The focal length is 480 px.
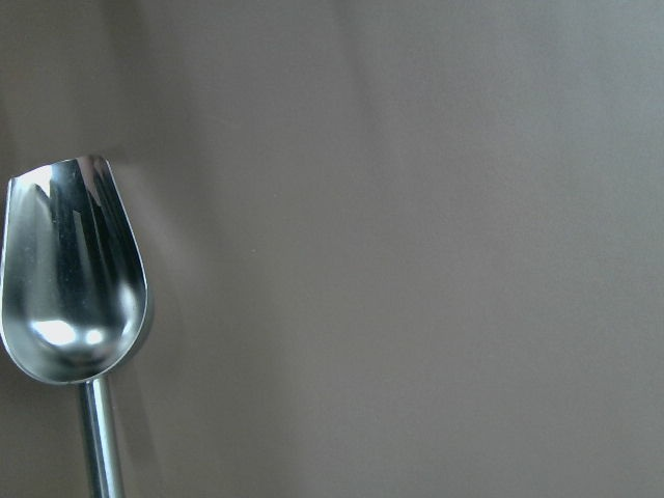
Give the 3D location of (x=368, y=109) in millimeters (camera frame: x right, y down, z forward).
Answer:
(24, -93, 321)

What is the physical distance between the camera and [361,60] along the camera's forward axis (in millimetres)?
320

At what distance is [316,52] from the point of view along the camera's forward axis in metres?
0.321

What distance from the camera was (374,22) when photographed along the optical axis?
1.045ft

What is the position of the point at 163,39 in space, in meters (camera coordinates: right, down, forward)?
(-0.115, -0.141, 0.326)

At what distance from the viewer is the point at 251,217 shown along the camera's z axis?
0.328 meters

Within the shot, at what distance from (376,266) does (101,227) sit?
18.4 cm

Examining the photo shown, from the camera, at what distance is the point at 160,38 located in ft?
1.068

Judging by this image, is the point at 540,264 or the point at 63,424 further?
the point at 63,424

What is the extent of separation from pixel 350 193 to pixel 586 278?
168 millimetres

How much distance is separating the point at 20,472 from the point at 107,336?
0.442 ft

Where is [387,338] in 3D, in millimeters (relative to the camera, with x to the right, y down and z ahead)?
(37, 62, 328)

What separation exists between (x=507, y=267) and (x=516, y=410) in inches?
3.85

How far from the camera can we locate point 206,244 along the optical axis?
1.085ft

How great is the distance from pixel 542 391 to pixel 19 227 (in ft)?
1.192

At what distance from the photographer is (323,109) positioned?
0.323 metres

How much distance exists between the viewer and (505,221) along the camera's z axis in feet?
1.051

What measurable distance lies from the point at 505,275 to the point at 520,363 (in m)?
0.061

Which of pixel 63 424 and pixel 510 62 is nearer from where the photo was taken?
pixel 510 62

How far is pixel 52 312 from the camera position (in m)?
0.310
